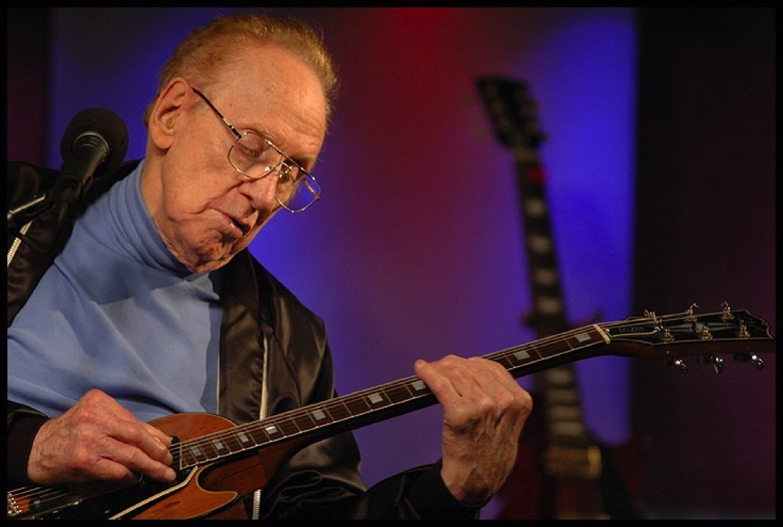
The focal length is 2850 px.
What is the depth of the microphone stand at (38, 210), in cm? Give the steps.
Edge pixels: (69, 196), (7, 259)
Physical size parallel to the image plane ≈ 8.6 cm
Size in the image = √((69 − 7)² + (259 − 196)²) = 88 px
Distance = focal length × physical size / size in the image = 2850 × 8.6 / 88 = 278.5 cm
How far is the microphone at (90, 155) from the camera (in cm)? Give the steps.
Edge pixels: (81, 109), (81, 196)
Physical size parallel to the image plane ≈ 8.8 cm
Size in the image = 196 − 109 = 87 px
Distance = focal length × physical size / size in the image = 2850 × 8.8 / 87 = 288.3 cm
